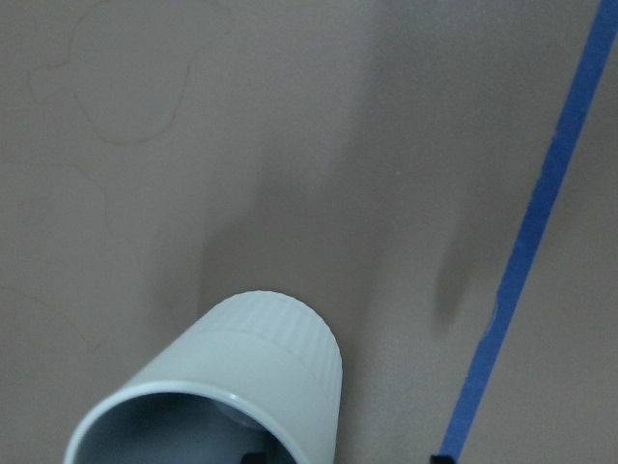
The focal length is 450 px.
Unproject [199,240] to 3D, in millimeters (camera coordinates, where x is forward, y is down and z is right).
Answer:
(221, 5, -55)

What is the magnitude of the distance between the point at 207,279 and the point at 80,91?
0.110 metres

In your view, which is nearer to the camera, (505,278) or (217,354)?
(217,354)

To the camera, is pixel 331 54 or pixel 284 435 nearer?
pixel 284 435

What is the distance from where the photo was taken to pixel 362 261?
0.211 m

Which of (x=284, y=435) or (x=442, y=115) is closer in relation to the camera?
(x=284, y=435)

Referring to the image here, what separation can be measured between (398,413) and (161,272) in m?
0.138

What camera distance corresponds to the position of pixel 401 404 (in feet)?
0.726

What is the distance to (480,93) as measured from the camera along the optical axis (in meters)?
0.191

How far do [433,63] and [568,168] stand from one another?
2.89 inches

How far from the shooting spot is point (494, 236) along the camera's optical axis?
200 mm

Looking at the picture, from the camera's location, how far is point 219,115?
20.9 centimetres

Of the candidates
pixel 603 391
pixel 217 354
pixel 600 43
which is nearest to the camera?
pixel 217 354

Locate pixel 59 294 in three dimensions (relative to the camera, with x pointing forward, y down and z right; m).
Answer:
(0.238, 0.034, -0.134)

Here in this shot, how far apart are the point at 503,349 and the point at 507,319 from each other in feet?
0.049

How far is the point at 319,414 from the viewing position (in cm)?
15.3

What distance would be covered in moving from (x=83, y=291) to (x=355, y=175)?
155mm

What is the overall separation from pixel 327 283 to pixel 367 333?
0.031 meters

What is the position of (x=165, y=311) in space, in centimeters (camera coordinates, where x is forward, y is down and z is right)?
(23.1, 4.2, -7.5)

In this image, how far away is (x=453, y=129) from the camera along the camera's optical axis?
195 millimetres

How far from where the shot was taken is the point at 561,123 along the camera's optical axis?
188 millimetres

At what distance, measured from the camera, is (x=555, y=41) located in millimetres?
183

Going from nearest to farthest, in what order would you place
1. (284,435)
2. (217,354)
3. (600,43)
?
(284,435), (217,354), (600,43)
